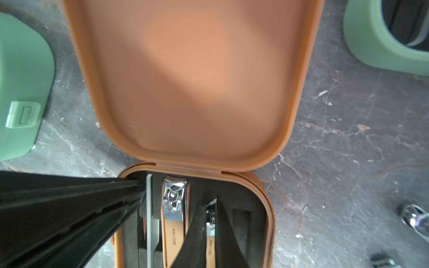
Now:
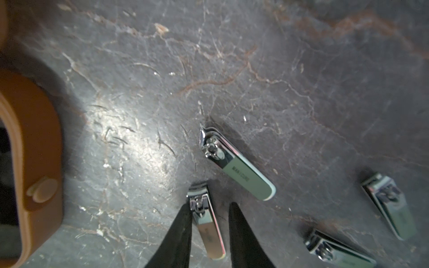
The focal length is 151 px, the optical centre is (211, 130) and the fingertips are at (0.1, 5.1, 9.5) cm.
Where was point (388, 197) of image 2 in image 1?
out of view
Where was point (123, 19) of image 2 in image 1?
[329, 123]
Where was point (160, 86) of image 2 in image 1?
[358, 171]
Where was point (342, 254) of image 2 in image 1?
out of view
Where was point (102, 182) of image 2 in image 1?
[293, 250]
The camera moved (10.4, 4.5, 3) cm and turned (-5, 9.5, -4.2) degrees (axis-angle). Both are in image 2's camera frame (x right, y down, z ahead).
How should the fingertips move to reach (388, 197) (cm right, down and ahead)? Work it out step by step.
Same point in image 1: out of view, so can't triangulate
Estimated depth ≈ 8.4 cm
Right of the camera ≈ 9.9 cm
Down from the camera ≈ 3.5 cm
Offset = (right, down, depth) - fingertips = (9.9, 3.5, 8.4) - (0.1, 5.1, 9.5) = (9.8, -1.6, -1.1) cm
Between the fingers? no
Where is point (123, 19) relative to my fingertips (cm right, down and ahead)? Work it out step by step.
Same point in image 1: (329, 123)
Lens distortion: small
Corrected for the turn = (329, 123) rotated by (5, -9.5, 4.2) degrees = (294, 118)
Shift in x = 294 - 123 = 171 px
Pixels from centre = 294 - 211 = 83 px
Depth = (focal length × move right - pixels from centre × move ahead) / shift = (151 × 10.4 - 83 × 3) / 171 = (1570.4 - 249) / 171 = 1321.4 / 171 = 7.7 cm
Right of the camera ≈ -4.5 cm
Down from the camera ≈ -5.3 cm
Offset = (right, down, depth) - fingertips = (-4.5, -5.3, 7.7) - (0.1, 5.1, 9.5) = (-4.6, -10.4, -1.8) cm
Between the fingers? no
